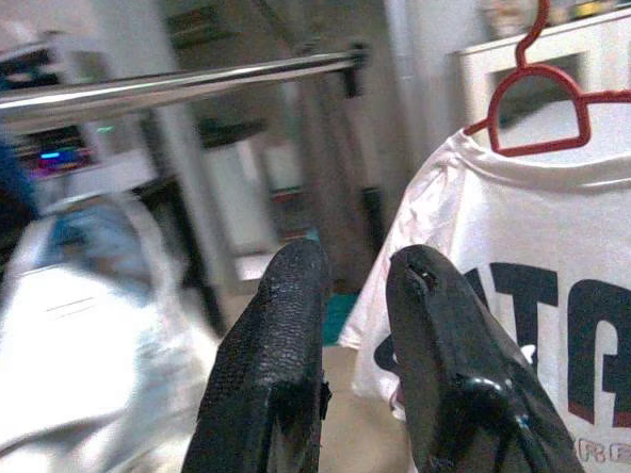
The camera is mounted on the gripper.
What distance is there between pixel [268, 341] and pixel [627, 406]? (in centimetres) Just the number.
Answer: 40.6
Please tell me the depth of pixel [278, 312] as seen from the camera. (in centimetres) Just the number.
Answer: 6.9
How far back from the lens is pixel [433, 264]? (in centimetres) Just the number.
Answer: 8.4
Where along the depth axis is pixel [417, 179], counting from the camera? (in centimetres) Just the number.
Answer: 49.5
Guess how far pixel [627, 406] is from the lens. (in centimetres) Just the number.
Answer: 35.1
